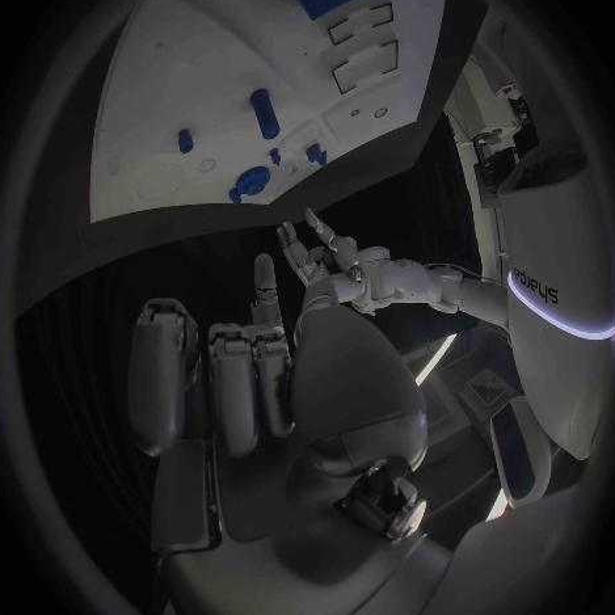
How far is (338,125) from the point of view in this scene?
0.209m

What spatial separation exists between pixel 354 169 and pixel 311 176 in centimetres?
15.2

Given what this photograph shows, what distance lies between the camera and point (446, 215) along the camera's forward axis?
106.2cm

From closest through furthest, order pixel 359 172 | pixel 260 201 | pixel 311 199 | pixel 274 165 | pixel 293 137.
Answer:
pixel 293 137 → pixel 274 165 → pixel 260 201 → pixel 359 172 → pixel 311 199

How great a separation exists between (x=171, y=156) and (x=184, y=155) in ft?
0.052

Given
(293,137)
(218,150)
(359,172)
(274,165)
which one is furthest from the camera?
(359,172)

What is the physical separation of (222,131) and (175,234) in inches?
10.02

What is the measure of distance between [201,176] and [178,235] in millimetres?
185

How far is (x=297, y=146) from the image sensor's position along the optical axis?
0.230 m

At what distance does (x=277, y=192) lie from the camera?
1.257 ft

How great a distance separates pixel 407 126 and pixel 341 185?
0.302m

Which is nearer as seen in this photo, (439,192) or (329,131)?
(329,131)

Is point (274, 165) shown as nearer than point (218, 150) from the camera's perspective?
No

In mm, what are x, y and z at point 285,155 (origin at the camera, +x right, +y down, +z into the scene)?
(-35, -199, 244)

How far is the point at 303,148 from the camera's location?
0.243 metres

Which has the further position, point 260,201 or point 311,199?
point 311,199

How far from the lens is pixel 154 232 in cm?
23.6

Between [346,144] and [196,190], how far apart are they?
0.903ft

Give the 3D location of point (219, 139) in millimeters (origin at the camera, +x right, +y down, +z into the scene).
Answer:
(-92, -142, 139)

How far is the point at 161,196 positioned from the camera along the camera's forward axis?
169 mm

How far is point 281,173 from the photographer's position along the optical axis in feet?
0.998

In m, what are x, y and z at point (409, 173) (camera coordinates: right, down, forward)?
(0.782, -0.812, 1.063)

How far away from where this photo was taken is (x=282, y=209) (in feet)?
1.750
